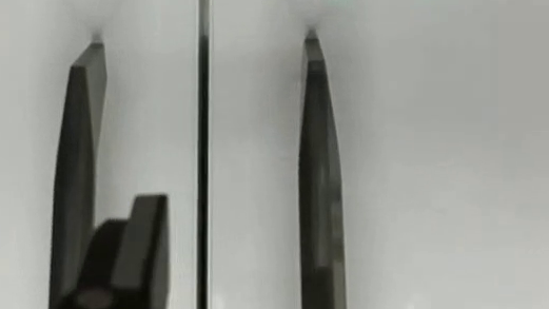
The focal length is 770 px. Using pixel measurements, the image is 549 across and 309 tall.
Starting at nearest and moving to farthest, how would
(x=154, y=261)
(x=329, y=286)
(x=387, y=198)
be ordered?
(x=154, y=261)
(x=329, y=286)
(x=387, y=198)

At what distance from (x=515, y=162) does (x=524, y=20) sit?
5.4 cm

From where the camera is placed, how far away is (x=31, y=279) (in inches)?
11.08

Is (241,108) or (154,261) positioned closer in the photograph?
(154,261)

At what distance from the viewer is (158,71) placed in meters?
0.293

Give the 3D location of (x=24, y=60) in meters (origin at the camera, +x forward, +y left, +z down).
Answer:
(0.290, 0.096, -0.036)

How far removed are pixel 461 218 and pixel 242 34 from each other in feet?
0.346

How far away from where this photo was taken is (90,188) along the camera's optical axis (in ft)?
0.905

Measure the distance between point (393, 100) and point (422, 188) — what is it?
34mm

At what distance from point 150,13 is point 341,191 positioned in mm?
100

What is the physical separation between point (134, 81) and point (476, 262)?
143 millimetres

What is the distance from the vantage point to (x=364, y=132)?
0.947ft

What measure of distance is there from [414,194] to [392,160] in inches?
0.57

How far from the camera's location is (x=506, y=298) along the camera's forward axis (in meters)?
0.283

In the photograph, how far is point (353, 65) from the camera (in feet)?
0.957

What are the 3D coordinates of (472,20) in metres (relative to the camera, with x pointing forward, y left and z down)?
(0.294, -0.074, -0.051)

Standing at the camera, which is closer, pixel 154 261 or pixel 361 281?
pixel 154 261

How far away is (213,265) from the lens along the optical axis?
0.282 metres

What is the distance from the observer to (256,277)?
0.923 feet

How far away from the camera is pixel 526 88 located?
0.292 metres

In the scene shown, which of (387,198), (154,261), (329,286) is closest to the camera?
(154,261)

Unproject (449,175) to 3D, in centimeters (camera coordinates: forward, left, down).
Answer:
(28.8, -6.4, 0.8)
